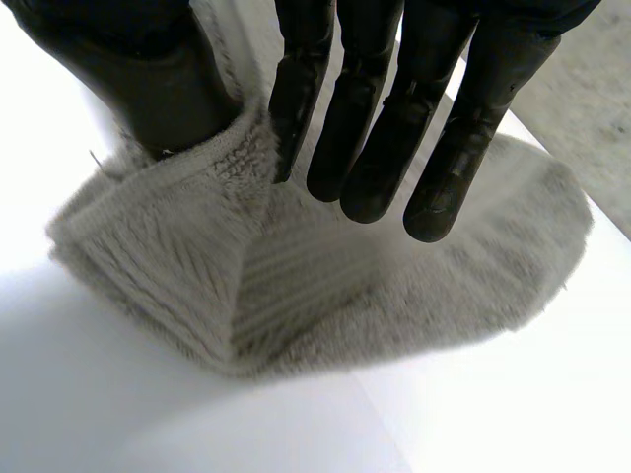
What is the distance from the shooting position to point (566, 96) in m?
0.530

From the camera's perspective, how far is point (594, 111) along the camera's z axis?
512mm

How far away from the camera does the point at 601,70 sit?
0.499 meters

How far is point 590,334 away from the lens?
0.342 m

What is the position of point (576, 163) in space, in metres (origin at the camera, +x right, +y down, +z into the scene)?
(0.368, -0.098, 0.536)

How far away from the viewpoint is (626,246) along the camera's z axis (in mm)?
476

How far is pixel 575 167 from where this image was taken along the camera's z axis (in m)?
0.537

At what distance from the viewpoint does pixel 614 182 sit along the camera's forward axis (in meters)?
0.512

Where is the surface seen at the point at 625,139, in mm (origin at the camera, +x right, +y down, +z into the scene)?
(404, -121, 496)

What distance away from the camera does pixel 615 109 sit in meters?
0.497

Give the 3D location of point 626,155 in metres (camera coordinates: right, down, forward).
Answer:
(0.408, -0.101, 0.498)

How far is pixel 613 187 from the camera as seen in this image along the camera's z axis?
513 millimetres
